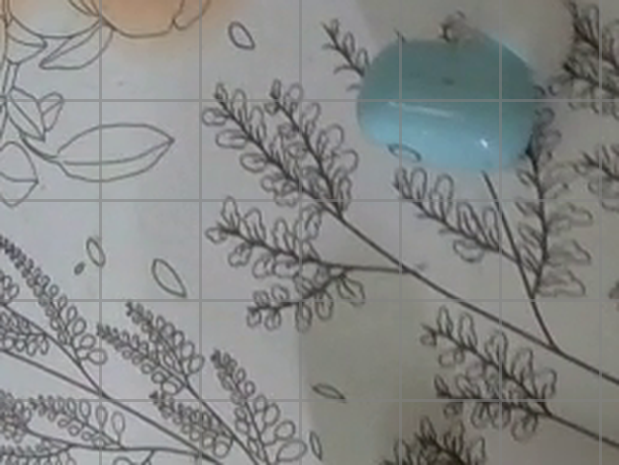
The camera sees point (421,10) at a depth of 0.119 metres.
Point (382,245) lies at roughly 0.125 metres from the camera.
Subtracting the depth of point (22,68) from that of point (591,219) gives -0.034 metres.
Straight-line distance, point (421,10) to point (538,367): 0.048 metres.
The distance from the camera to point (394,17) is 0.121 metres.
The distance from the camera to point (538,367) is 0.118 metres.
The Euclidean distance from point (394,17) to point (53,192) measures 0.061 metres.
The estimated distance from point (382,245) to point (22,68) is 0.064 metres.
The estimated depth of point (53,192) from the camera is 0.148 metres.
